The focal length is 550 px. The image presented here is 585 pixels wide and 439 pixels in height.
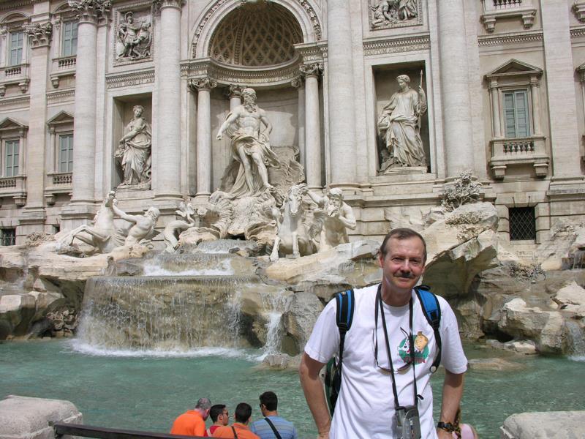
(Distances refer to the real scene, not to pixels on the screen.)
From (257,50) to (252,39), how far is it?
416 mm

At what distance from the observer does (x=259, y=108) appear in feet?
62.2

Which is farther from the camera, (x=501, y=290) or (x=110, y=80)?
(x=110, y=80)

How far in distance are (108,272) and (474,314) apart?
8.53 meters

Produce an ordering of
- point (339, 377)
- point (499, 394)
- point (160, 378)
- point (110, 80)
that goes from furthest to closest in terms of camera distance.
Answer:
1. point (110, 80)
2. point (160, 378)
3. point (499, 394)
4. point (339, 377)

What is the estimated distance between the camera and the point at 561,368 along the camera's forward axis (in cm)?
840

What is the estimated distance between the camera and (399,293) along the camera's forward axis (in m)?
2.39

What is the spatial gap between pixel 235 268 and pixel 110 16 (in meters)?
12.8

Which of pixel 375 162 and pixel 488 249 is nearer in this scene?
pixel 488 249

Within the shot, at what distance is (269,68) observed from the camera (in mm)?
19406

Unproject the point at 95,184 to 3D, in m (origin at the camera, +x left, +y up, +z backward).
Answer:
(7.05, 1.24, -19.56)

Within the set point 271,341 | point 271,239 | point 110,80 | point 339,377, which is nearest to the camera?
point 339,377

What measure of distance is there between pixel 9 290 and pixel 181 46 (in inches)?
392

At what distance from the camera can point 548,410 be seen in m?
6.15

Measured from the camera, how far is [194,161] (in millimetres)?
19016

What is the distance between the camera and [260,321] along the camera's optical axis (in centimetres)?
1043

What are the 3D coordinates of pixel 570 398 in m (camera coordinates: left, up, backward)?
(-3.38, -2.17, -6.64)

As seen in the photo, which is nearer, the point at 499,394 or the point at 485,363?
the point at 499,394

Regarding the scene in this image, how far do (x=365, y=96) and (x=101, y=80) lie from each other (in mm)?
9695

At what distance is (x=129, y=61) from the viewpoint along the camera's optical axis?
19.7 metres

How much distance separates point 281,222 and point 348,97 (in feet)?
17.2

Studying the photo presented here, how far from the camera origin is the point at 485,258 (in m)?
11.4

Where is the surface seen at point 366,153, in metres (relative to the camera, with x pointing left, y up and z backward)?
(-2.28, 2.03, -16.81)
